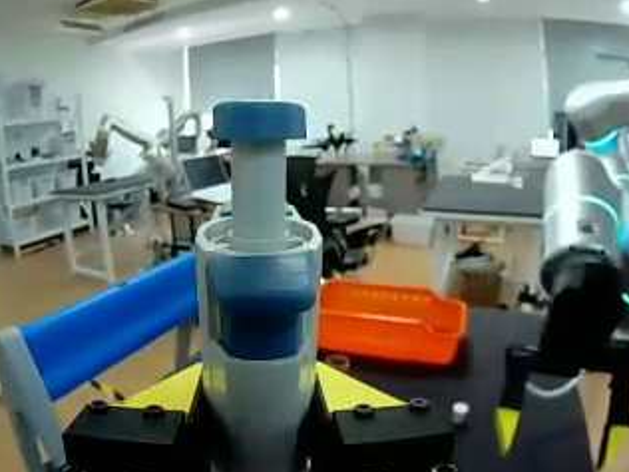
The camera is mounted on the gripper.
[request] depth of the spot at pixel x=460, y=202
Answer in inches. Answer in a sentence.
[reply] Seen from the camera, the spot at pixel x=460, y=202 lies at a depth of 83.8 inches.
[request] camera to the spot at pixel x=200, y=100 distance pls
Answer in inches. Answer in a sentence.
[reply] Measured from the camera, the spot at pixel x=200, y=100 is 245.1 inches away.
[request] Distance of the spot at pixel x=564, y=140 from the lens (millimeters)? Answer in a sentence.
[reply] In this image, the depth of the spot at pixel x=564, y=140 is roughly 4466 millimeters.
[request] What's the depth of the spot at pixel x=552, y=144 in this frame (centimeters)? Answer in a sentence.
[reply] Seen from the camera, the spot at pixel x=552, y=144 lies at a depth of 446.1 centimeters.
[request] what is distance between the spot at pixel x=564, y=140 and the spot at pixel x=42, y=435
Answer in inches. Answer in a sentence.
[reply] In the real scene, the spot at pixel x=564, y=140 and the spot at pixel x=42, y=435 are separated by 216.7 inches, point to point.
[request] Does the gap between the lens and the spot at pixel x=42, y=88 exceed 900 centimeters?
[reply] No
